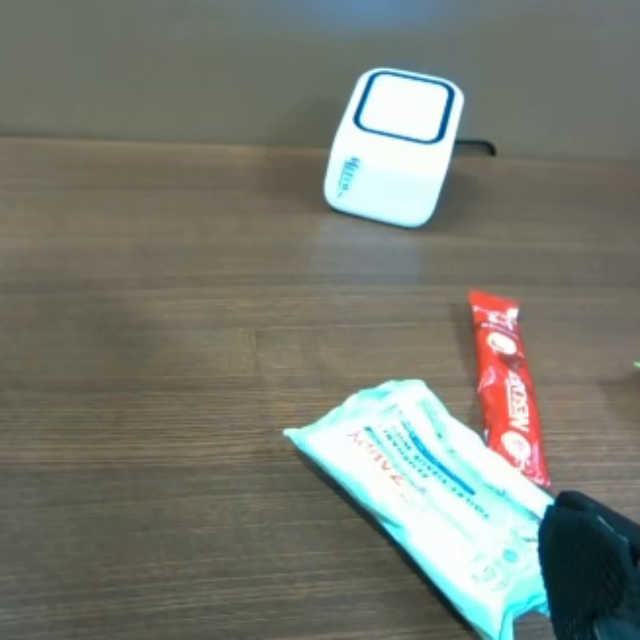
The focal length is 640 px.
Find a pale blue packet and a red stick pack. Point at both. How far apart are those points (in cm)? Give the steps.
Pale blue packet: at (443, 490), depth: about 27.3 cm
Red stick pack: at (507, 396), depth: about 34.5 cm
Difference in the image plane: about 6.7 cm
Depth difference = 34.5 - 27.3 = 7.2 cm
Total distance = sqrt(difference in the image plane^2 + depth difference^2) = sqrt(6.7^2 + 7.2^2) = 9.8 cm
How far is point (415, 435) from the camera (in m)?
0.297
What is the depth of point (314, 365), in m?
0.370
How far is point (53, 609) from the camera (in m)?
0.244
